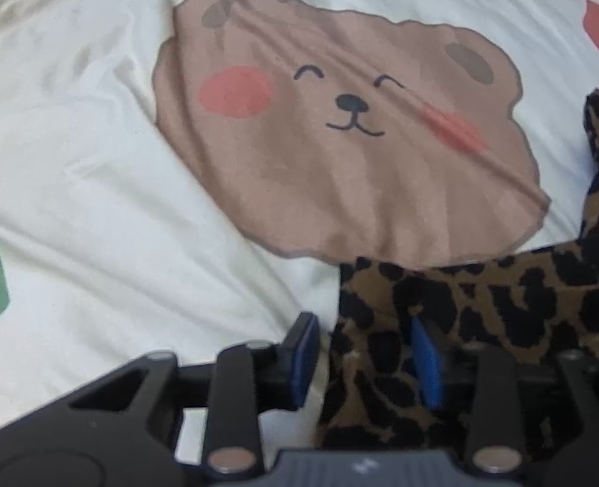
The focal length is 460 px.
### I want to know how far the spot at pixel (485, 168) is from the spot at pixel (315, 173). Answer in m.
around 0.076 metres

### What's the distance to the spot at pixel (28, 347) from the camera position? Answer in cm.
around 14.5 centimetres

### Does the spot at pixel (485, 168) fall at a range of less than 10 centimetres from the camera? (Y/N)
N

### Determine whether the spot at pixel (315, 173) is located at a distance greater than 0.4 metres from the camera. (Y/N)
N

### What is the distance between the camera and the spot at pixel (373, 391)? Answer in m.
around 0.141 metres

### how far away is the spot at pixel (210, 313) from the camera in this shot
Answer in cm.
around 15.3 centimetres

